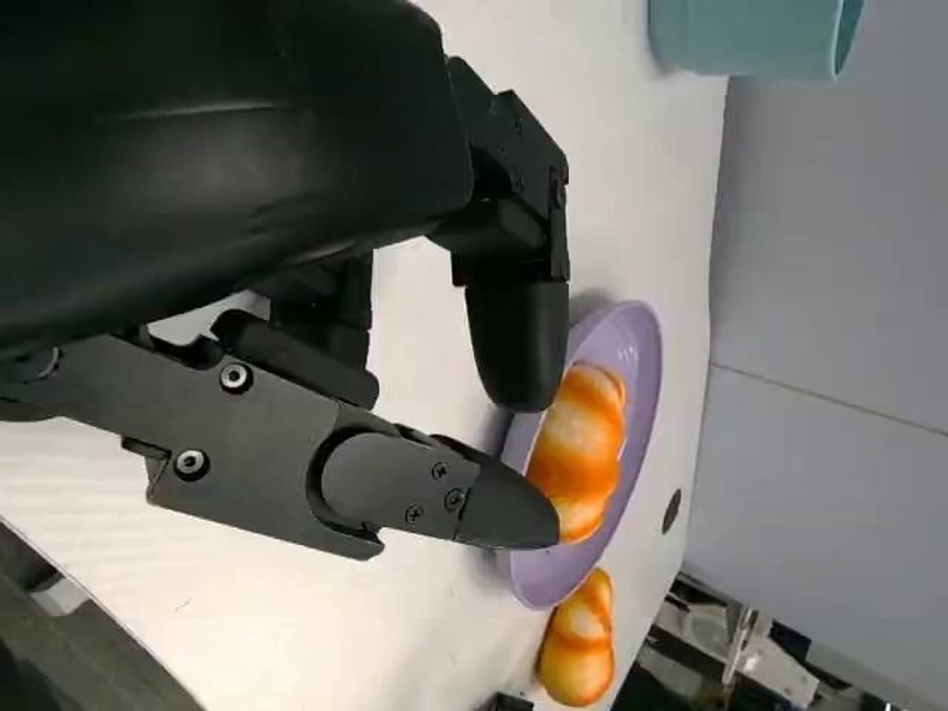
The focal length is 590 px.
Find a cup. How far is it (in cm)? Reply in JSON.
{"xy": [748, 33], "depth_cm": 28.7}
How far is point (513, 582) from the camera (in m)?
0.309
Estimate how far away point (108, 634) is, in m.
0.994
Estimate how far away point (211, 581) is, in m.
0.184
